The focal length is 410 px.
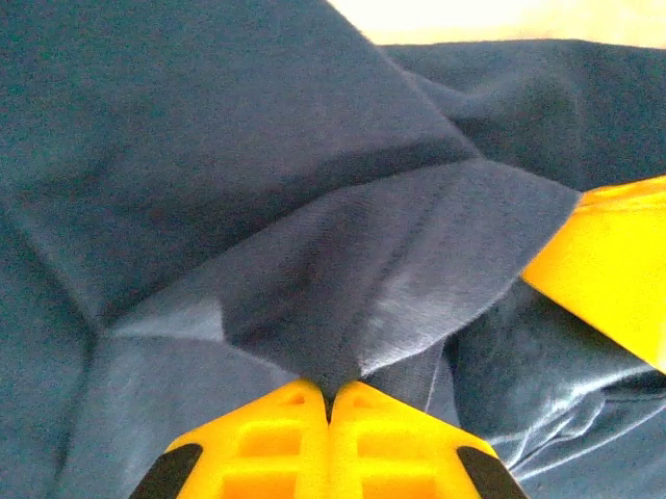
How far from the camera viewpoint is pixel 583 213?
0.299 ft

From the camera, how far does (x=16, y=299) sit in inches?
4.17

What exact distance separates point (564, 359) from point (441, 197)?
4.9cm

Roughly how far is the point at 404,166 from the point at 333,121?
2.1 centimetres

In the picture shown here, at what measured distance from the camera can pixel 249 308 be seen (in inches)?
3.94

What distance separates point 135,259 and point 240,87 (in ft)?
0.161

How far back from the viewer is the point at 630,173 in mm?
146

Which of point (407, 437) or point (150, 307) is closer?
point (407, 437)

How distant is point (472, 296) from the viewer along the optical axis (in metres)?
0.091

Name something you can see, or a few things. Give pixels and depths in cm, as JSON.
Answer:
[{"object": "navy cloth", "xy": [344, 301], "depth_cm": 9.3}]

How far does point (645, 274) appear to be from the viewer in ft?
0.266

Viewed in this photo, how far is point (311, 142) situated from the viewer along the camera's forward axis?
0.097 meters

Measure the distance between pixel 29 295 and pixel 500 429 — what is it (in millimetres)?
129

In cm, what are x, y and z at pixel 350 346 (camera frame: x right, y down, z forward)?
(0.5, 2.1, 9.1)

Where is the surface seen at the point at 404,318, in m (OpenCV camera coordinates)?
(0.017, 0.015, 0.092)

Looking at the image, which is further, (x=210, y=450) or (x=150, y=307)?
(x=150, y=307)

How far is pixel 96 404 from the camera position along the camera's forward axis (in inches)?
4.60
